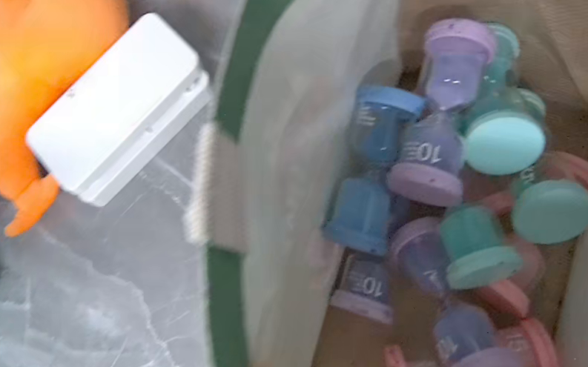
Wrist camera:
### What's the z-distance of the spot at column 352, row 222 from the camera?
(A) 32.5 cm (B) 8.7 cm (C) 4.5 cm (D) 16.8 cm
(A) 32.5 cm

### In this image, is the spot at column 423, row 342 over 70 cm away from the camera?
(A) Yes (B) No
(B) No

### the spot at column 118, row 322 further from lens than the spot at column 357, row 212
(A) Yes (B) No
(A) Yes

